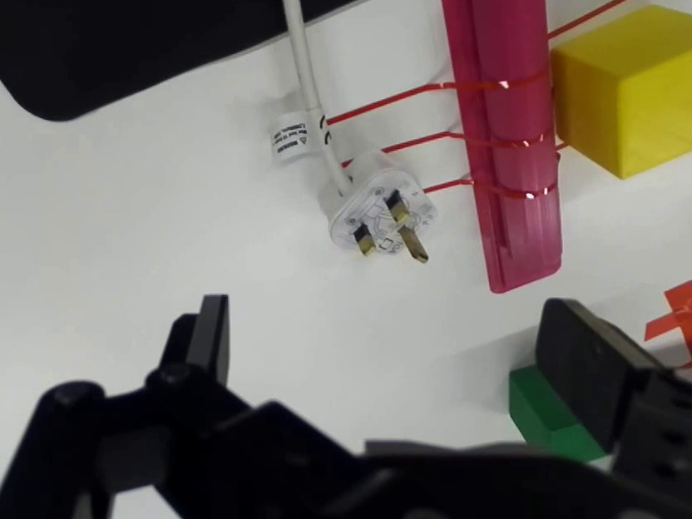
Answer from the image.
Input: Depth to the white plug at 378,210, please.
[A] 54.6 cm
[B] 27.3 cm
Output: B
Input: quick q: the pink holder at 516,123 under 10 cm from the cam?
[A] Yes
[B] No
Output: B
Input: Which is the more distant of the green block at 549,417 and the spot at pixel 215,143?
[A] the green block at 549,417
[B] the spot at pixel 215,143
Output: A
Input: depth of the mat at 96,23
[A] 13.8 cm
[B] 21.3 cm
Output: B
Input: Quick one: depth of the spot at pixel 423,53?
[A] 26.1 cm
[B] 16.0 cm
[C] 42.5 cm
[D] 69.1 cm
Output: A
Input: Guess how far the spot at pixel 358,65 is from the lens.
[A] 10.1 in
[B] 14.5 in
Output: A
